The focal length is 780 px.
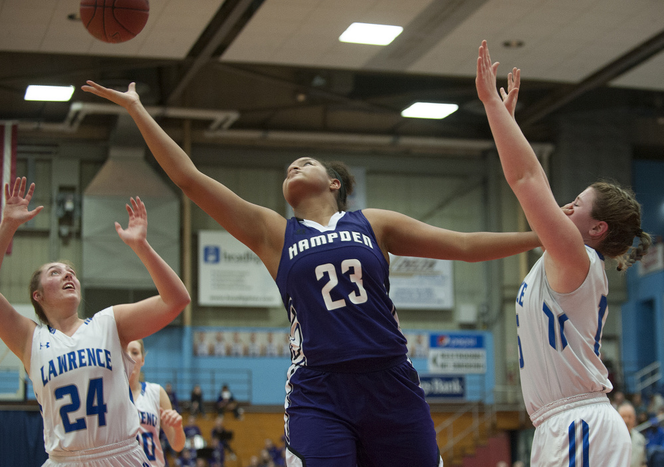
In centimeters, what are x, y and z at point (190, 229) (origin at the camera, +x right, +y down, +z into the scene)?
(-393, -11, 2164)

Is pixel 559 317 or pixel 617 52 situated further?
pixel 617 52

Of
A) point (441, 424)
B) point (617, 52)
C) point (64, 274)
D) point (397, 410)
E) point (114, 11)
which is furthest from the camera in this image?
point (441, 424)

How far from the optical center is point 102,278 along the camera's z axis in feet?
66.1

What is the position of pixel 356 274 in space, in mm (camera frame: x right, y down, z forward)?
(99, 163, 3139)

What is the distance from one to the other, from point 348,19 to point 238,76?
18.2ft

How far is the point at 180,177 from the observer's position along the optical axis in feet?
10.4

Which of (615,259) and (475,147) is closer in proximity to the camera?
(615,259)

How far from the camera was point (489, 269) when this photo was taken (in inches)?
915

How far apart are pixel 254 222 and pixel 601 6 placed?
44.1 ft

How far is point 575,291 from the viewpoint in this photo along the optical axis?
10.3 feet

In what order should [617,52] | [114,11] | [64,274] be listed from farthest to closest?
[617,52]
[114,11]
[64,274]

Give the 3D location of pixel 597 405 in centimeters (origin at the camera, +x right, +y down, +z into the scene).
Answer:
(109, 70, 319)

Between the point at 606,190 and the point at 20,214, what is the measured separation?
2816 mm

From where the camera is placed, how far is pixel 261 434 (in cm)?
1967

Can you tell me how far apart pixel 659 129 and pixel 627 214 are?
841 inches

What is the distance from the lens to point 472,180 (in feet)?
78.0

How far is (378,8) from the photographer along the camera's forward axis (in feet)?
48.4

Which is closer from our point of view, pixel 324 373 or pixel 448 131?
pixel 324 373

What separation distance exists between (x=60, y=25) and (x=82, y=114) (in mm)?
4861

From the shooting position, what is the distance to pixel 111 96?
131 inches

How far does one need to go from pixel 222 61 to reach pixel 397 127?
7273mm

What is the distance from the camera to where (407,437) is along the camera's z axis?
10.1ft
